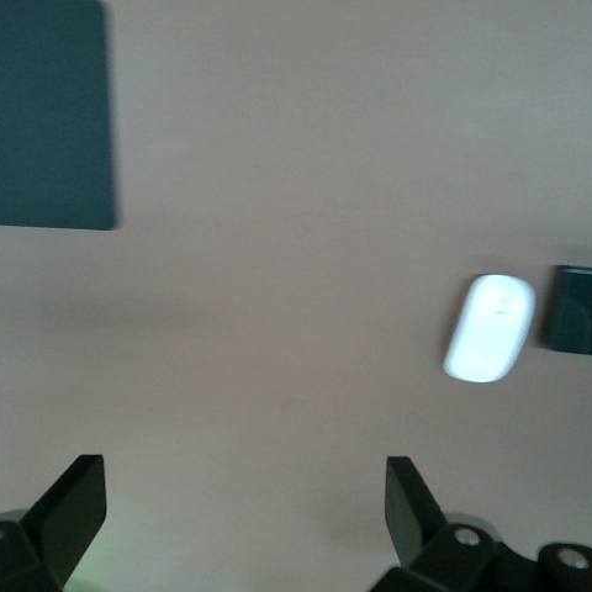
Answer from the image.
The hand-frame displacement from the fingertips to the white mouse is 21.5 cm right, 1.0 cm up and 28.9 cm forward.
